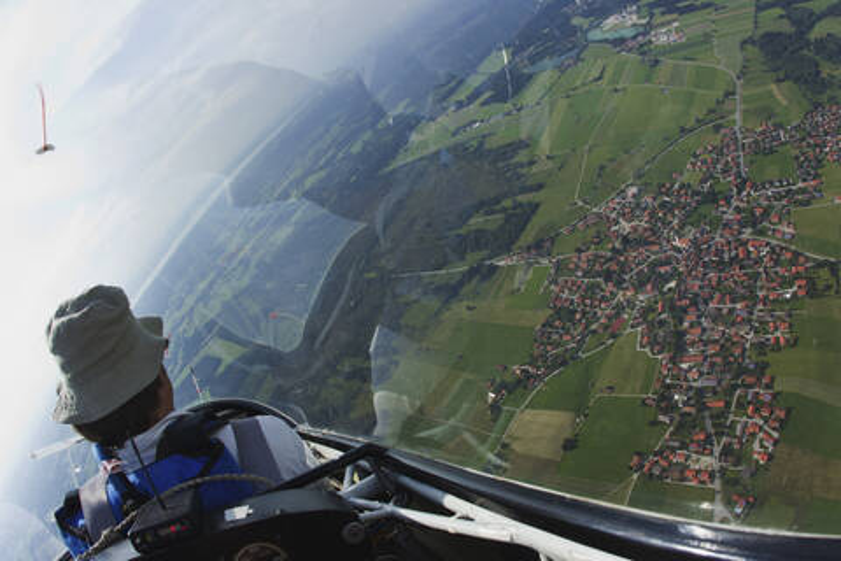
Q: Checking: how far is the man from my camera right now?
(A) 282 cm
(B) 140 cm
A: (B)
Q: the green bucket hat vs the point at (692, 170), which is further away
(A) the green bucket hat
(B) the point at (692, 170)
A: (B)
Q: Need depth of the point at (496, 421) from the camera.
(A) 156 cm
(B) 228 cm
(C) 106 cm
A: (A)
Q: Find the distance between the point at (498, 428) and the camera.
(A) 91 cm
(B) 155 cm
A: (B)
Q: From where this photo was taken, how far away is the point at (98, 419)?
(A) 134 cm
(B) 85 cm
A: (A)
Q: Judging from the image, how far is the green bucket hat at (102, 353) from the man at (146, 419)?
(A) 34 cm
(B) 4 cm
(C) 17 cm
(D) 9 cm
A: (C)
